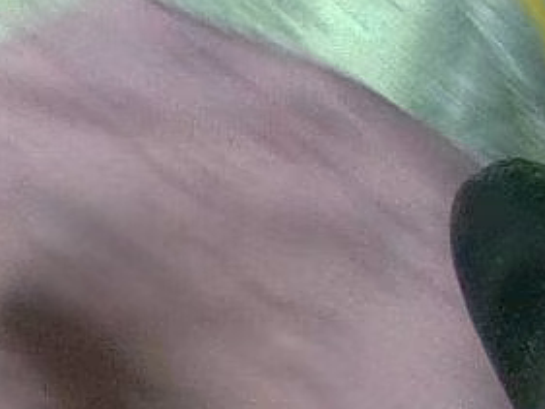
**distance the spot at 105,233 and the spot at 284,227
Give it in centimeters. Digits only.**
2.9

**From the camera, how far is the spot at 514,307 (centimeters)? Digits only.**
9.0

**What is the distance between the camera and the spot at 408,198 (centimeters)? Digits only.**
13.1

**Depth of the spot at 392,185 from the viewer (centimeters)? Digits only.**
13.3

**Checking: how far is the spot at 243,305 from my camera right now (centimeters)? Digits only.**
12.0

**how far away is the spot at 439,340 from the camera in this shot
Give it in centimeters. Digits only.**
11.7

